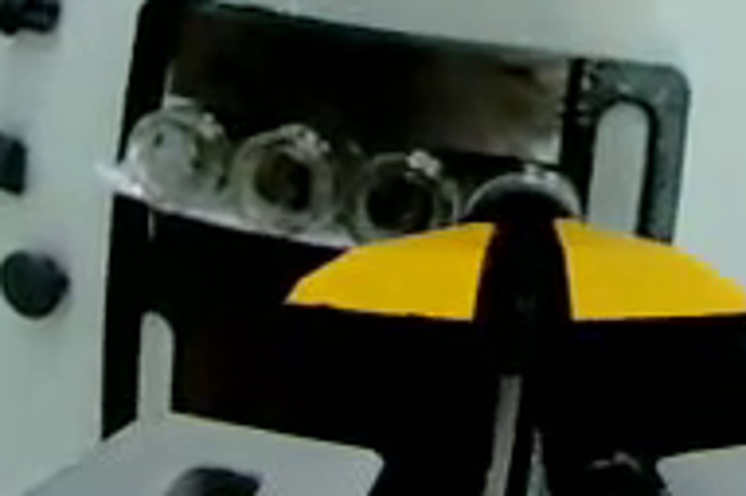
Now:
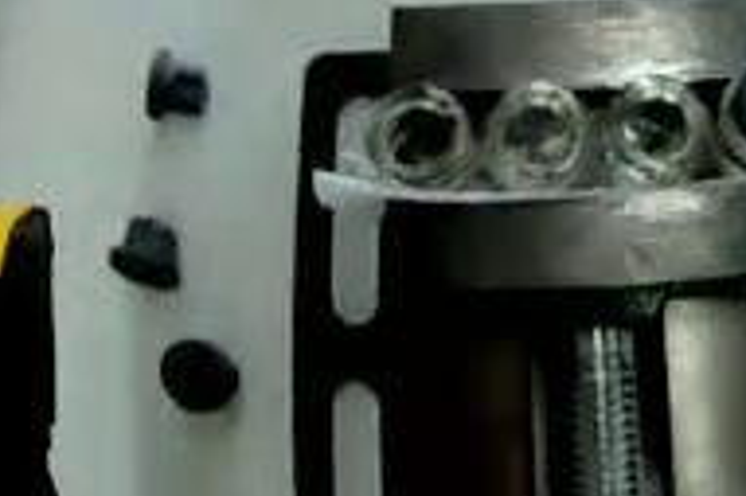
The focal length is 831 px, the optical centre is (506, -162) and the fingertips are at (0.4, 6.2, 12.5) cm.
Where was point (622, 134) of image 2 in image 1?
[358, 195]
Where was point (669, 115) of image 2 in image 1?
[419, 188]
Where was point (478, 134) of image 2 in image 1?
[229, 164]
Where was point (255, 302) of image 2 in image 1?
[87, 220]
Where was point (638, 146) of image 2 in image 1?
[381, 212]
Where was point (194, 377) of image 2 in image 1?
[25, 286]
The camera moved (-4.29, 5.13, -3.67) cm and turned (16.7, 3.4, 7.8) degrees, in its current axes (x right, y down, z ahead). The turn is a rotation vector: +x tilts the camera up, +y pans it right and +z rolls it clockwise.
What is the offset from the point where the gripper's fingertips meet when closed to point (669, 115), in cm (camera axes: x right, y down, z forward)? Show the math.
Match in image 1: (419, 188)
Lens distortion: significant, but it mostly cancels in the depth
Without the rotation = (419, 188) rotated by (-16.7, -3.4, -7.8) degrees = (424, 543)
Shift in y = 543 − 115 = 428 px
Pixels from centre = 543 − (-162) = 705 px
Depth = (focal length × move down − pixels from centre × move ahead) / shift = (831 × 5.13 − 705 × (-3.67)) / 428 = (4263.03 − (-2587.35)) / 428 = 6850.38 / 428 = 16.0 cm
Right of the camera ≈ 3.3 cm
Down from the camera ≈ 5.6 cm
From the fingertips = (right, down, depth) − fingertips = (3.3, 5.6, 16.0) − (0.4, 6.2, 12.5) = (2.9, -0.6, 3.5) cm
If I closed now, would that point be between the fingertips? no
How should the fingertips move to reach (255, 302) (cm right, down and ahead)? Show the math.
Match in image 1: (87, 220)
Lens distortion: too large to triangulate
Estimated depth ≈ 17.5 cm
Right of the camera ≈ -6.2 cm
Down from the camera ≈ 11.4 cm
From the fingertips = (right, down, depth) − fingertips = (-6.2, 11.4, 17.5) − (0.4, 6.2, 12.5) = (-6.6, 5.2, 5.0) cm
If I closed now, would that point be between the fingertips? no
